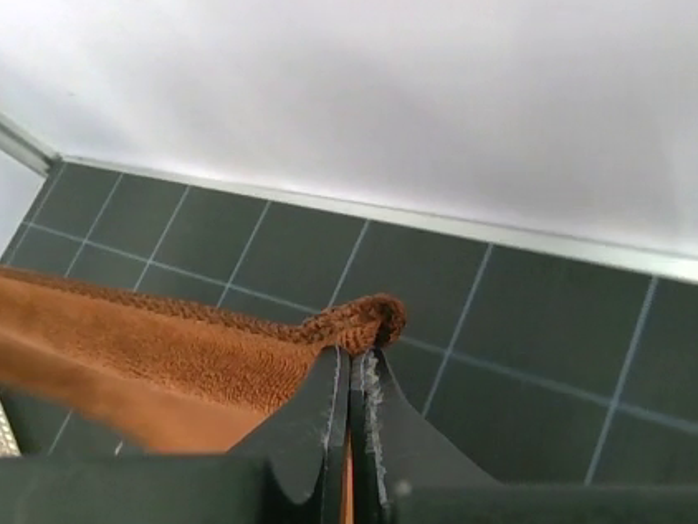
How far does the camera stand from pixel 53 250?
68.2 cm

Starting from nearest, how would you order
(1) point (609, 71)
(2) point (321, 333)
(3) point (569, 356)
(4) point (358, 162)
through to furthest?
(2) point (321, 333) → (1) point (609, 71) → (3) point (569, 356) → (4) point (358, 162)

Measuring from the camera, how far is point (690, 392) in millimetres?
354

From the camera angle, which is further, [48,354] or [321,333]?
[48,354]

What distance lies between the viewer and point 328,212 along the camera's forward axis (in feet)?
1.75

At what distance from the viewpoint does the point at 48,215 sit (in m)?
0.71

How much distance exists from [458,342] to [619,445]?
0.12 metres

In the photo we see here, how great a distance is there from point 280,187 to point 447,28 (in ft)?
0.96

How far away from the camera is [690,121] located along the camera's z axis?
0.958 ft

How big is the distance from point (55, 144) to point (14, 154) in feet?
0.17

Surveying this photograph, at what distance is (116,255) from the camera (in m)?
0.63

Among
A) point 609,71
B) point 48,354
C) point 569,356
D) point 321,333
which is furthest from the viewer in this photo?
point 569,356

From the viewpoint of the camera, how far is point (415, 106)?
14.61 inches

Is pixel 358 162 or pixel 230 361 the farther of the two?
pixel 358 162

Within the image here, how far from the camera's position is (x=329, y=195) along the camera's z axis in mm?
541

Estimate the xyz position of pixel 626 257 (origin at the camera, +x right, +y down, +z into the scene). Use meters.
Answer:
(0.175, -0.003, 0.405)

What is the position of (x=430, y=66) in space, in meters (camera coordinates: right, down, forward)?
(0.042, -0.100, 0.334)

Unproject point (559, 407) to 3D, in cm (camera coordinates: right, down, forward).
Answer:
(12.7, 8.7, 38.2)

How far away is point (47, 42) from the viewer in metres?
0.50

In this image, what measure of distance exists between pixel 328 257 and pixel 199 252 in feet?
0.45

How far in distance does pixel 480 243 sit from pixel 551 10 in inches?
8.21

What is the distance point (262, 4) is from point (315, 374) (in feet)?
0.89

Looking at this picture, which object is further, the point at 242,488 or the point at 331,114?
the point at 331,114
